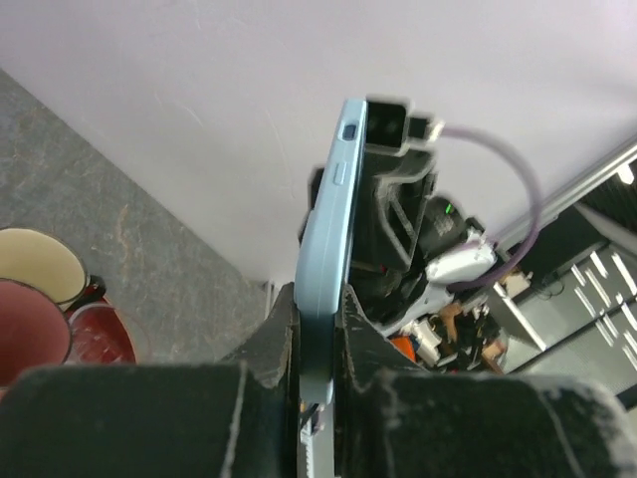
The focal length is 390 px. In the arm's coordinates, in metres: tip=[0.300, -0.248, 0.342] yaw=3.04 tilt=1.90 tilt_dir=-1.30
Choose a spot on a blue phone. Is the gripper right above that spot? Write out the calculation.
Blue phone: at (325, 244)
Where the gripper would land: below the image
Gap right in the image ≈ -0.019 m
Gap up in the image ≈ -0.023 m (measured in the arm's xy plane; from this camera angle, the point appears above the landing spot)
Image right, in the arm's axes = (cos(yaw), sin(yaw)) = (cos(3.04), sin(3.04)) = (-0.995, 0.101)
Image up, in the arm's axes = (-sin(yaw), cos(yaw)) = (-0.101, -0.995)
Move = gap right × image right + gap up × image up = -0.019 × (-0.995, 0.101) + (-0.023) × (-0.101, -0.995) = (0.021, 0.021) m
Target = tip + move = (0.300, -0.248) + (0.021, 0.021) = (0.321, -0.227) m
Length of the move = √(0.021² + 0.021²) = 0.030 m
Lined up (within 0.02 m)? 0.030 ≥ 0.02, so no
